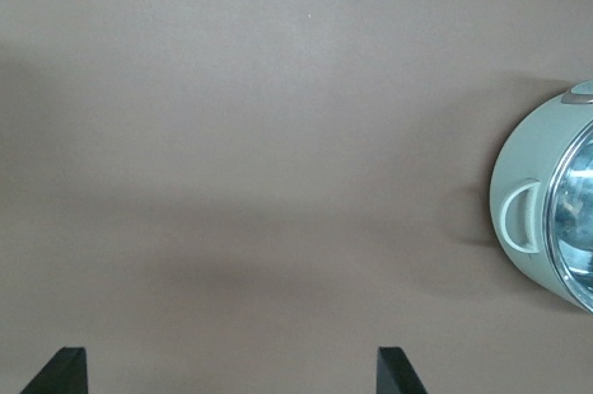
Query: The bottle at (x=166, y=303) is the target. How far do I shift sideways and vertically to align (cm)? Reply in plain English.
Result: No bottle in view, so I can't say.
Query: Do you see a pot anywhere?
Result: yes
